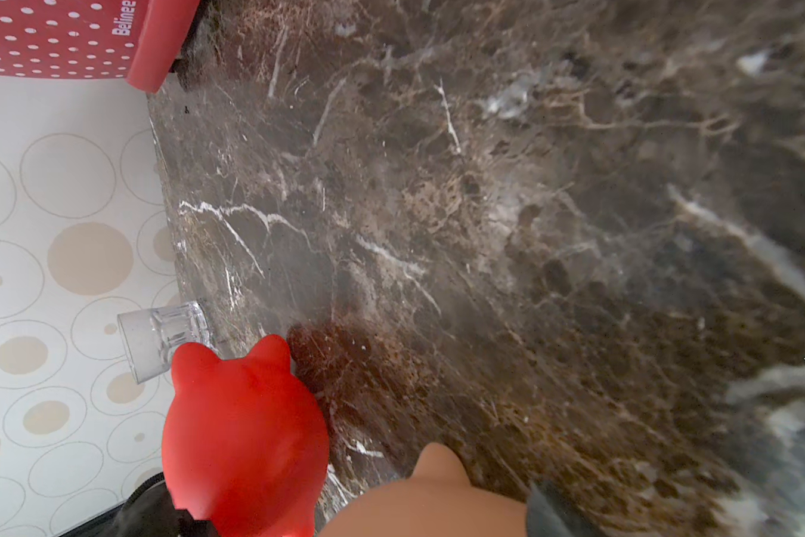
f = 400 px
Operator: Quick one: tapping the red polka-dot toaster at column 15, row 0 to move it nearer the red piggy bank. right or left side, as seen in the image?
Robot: left
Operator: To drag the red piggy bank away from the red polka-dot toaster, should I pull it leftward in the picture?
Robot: no
